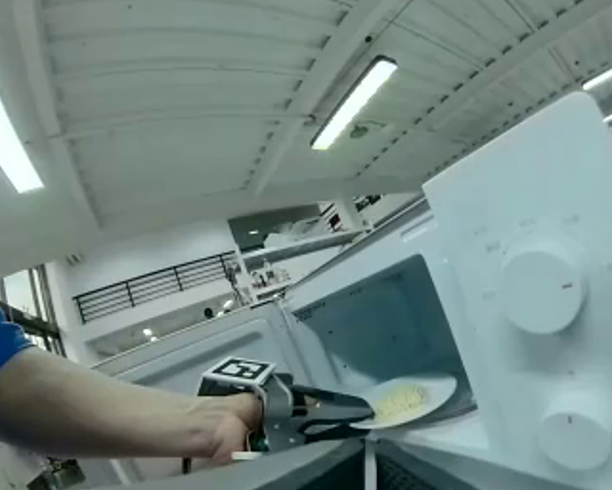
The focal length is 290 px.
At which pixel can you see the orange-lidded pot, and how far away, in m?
I can't find the orange-lidded pot in this picture.
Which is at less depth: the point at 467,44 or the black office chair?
I can't tell, because I don't see any black office chair.
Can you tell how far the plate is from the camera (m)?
Depth: 0.30 metres.
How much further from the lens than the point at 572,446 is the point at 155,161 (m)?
Approximately 2.74 metres.
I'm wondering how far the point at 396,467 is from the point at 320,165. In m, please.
About 3.93 metres, straight-line.
